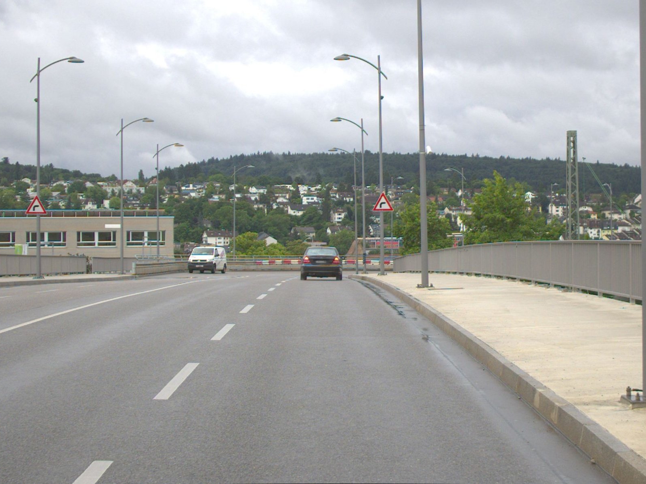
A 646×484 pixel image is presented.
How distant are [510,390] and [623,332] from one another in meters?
4.15

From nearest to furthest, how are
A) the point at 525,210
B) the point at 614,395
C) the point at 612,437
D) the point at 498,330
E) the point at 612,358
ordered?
the point at 612,437
the point at 614,395
the point at 612,358
the point at 498,330
the point at 525,210

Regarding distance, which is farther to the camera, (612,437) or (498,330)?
(498,330)

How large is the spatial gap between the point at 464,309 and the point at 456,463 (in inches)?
485

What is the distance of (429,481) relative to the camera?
8536mm

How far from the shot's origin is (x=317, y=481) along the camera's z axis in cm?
850

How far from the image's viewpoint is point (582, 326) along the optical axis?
1767 centimetres

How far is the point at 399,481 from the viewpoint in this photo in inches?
333

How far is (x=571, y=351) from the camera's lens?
48.0 ft

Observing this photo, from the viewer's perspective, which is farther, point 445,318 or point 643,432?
point 445,318

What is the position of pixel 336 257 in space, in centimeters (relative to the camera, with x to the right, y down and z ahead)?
(52, 60, 5494)

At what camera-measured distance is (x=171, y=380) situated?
43.8 feet

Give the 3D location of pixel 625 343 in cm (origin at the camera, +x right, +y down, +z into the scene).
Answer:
(339, 112, 1545)

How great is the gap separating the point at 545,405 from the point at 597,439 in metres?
1.75

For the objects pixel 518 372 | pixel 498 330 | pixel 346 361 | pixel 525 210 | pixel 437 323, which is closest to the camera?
pixel 518 372

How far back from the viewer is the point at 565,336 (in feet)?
53.9

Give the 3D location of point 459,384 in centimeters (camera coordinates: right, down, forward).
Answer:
(132, 138, 1338)

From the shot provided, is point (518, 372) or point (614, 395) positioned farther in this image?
point (518, 372)

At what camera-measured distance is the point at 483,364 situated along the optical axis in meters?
15.3

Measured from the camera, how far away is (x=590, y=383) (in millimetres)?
12026

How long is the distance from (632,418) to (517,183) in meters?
69.3

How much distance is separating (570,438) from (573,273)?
58.4 feet

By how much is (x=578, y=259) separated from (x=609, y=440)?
18070 mm
